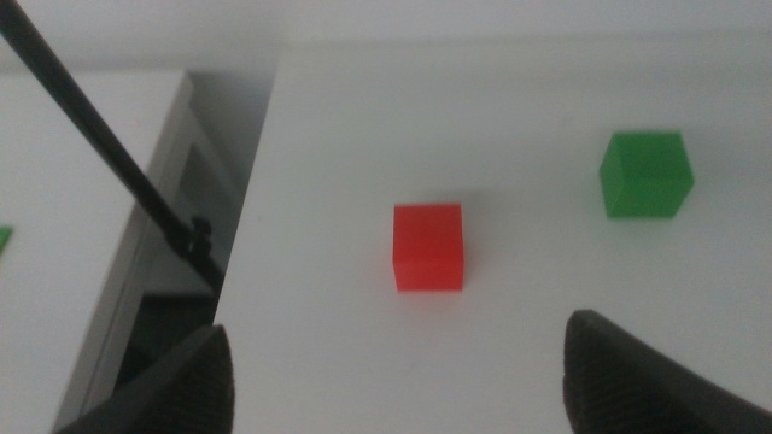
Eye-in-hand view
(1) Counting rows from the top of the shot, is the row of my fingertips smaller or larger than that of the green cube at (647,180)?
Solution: Larger.
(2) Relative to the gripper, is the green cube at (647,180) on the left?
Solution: No.
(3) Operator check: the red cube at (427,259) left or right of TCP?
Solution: right
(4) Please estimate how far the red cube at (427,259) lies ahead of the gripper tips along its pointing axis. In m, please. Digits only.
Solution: 0.245
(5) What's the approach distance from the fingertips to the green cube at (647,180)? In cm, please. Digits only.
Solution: 28.5
